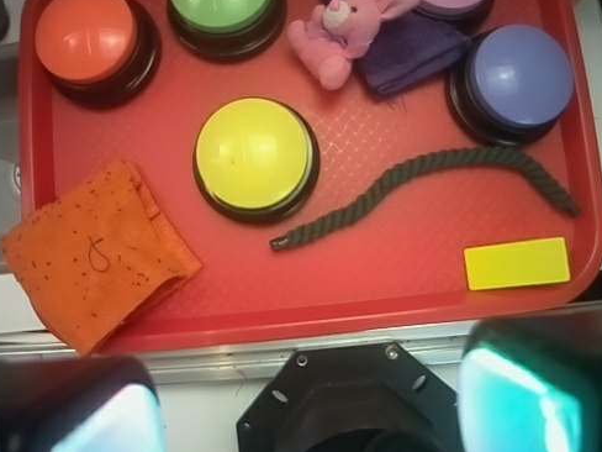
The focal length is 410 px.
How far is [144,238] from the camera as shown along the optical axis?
10.95 inches

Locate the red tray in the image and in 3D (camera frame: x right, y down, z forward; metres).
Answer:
(387, 267), at (0.061, 0.029, 0.284)

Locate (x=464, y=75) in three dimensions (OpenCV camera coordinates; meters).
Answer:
(0.110, -0.102, 0.269)

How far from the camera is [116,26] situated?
27.0 centimetres

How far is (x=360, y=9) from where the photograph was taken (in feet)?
0.827

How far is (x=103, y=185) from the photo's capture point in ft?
0.911

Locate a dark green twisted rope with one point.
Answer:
[413, 169]

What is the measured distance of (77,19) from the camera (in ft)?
0.881

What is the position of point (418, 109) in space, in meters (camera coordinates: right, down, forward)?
(0.084, -0.084, 0.290)

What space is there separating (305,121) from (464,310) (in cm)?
16.8

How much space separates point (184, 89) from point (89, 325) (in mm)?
174

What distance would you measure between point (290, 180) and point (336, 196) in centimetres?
4.3

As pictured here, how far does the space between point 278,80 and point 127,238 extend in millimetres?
152

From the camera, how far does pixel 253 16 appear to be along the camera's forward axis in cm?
27.2

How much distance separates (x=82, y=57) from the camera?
269mm

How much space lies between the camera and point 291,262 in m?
0.285
